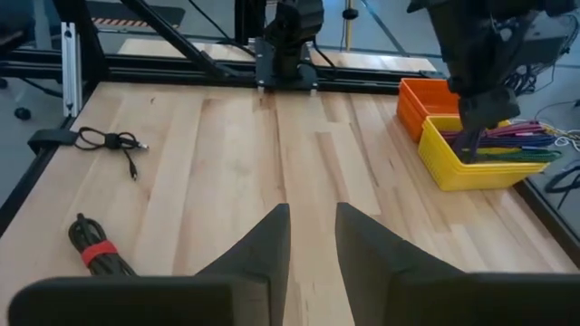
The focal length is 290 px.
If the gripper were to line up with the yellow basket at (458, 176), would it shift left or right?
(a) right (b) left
(a)

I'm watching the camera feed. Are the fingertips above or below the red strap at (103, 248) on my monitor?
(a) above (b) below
(a)

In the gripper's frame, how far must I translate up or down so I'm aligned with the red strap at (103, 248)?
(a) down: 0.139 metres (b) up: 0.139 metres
(a)

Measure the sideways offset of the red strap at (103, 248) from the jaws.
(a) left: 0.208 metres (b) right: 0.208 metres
(a)

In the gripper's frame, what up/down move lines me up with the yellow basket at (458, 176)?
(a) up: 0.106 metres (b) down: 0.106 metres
(b)

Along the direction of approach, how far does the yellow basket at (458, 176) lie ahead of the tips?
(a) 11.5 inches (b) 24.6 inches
(a)

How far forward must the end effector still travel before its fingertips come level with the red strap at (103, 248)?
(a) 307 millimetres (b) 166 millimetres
(b)

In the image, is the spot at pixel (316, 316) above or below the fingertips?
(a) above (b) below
(b)

